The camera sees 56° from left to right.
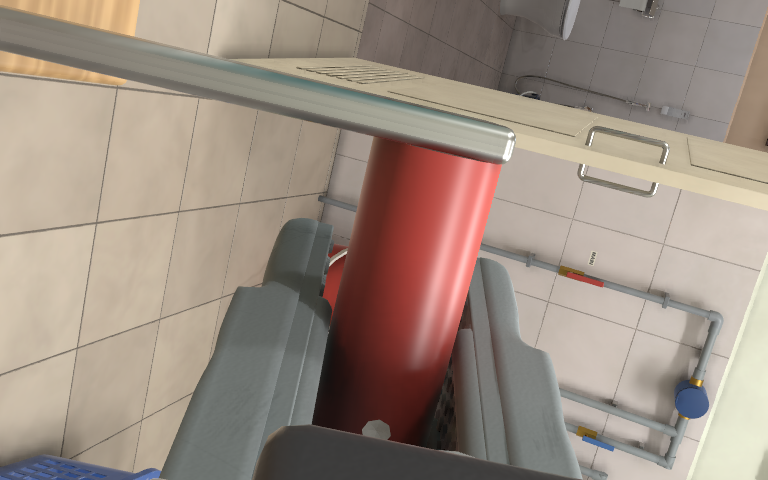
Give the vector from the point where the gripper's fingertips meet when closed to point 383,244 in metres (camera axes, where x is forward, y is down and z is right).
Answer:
(-0.045, -0.011, 0.000)

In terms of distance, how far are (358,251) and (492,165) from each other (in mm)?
25

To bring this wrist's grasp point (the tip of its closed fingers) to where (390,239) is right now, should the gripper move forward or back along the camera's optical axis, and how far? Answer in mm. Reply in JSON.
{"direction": "back", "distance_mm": 46}

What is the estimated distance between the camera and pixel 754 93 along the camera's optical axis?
14.722 ft

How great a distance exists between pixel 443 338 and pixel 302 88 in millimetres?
46

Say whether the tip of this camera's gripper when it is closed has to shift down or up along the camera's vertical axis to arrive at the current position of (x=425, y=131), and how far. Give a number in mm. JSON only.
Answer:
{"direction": "up", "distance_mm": 28}

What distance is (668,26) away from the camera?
4597mm

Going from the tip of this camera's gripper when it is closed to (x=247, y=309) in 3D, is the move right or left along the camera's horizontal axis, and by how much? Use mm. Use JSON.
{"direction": "left", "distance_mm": 22}

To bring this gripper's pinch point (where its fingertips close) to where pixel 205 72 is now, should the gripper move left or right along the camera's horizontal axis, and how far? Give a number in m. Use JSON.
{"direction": "left", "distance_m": 0.026}

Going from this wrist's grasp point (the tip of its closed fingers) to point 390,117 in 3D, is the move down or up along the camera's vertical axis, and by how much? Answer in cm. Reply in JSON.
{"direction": "up", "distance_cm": 3.0}

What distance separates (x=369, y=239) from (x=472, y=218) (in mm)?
17

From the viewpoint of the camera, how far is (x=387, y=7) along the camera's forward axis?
2763mm

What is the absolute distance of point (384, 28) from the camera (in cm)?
279.5

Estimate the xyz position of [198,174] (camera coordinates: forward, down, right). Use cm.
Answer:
(189.8, -17.3, -49.0)

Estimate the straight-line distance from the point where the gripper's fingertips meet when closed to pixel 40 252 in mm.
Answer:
1471

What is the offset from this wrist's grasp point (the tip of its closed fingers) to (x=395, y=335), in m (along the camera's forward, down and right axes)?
(-0.043, 0.004, 0.002)

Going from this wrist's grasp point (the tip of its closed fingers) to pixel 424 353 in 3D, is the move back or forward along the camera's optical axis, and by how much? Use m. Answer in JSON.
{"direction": "back", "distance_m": 0.041}

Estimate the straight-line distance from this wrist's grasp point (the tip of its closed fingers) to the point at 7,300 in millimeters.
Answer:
1458

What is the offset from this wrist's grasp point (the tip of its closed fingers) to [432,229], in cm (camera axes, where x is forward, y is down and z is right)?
(-4.7, -1.3, 0.7)

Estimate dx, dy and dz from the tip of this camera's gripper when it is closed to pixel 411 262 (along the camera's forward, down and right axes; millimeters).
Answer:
(-46, -8, 4)
